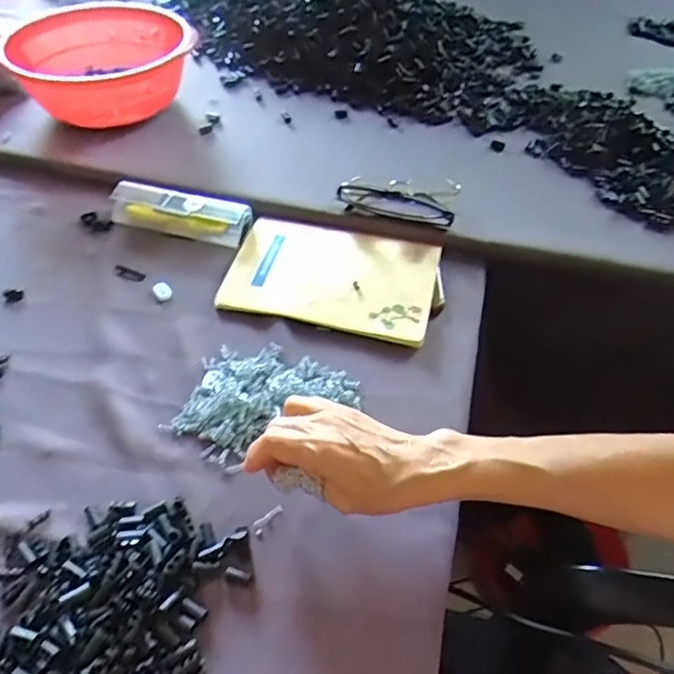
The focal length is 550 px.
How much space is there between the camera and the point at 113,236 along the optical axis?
61.7 cm

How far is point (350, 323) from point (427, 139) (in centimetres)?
35.3

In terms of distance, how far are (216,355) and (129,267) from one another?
0.162 metres

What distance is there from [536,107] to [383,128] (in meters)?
0.218

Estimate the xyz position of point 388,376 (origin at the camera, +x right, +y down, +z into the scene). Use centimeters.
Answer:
(4.7, 3.6, 49.2)

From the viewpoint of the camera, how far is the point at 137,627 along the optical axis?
1.149 feet

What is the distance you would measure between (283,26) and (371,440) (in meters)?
0.756

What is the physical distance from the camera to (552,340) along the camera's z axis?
0.645 m

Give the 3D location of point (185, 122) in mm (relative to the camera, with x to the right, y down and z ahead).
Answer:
(-210, -297, 756)

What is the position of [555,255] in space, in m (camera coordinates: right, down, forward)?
(0.231, -0.086, 0.575)

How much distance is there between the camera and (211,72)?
0.851 metres

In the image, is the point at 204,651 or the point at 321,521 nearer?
the point at 204,651

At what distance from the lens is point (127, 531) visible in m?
0.389

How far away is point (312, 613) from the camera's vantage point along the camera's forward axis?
370 millimetres

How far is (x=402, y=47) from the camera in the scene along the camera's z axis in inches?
31.21

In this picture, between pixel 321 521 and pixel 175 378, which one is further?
pixel 175 378

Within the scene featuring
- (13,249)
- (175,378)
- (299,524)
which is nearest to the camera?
(299,524)

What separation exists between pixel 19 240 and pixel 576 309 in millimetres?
625

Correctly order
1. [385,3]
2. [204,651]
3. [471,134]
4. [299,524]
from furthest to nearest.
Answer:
[385,3] → [471,134] → [299,524] → [204,651]

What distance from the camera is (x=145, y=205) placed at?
60.2 centimetres

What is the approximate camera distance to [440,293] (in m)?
0.556

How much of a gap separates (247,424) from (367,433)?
0.128 meters
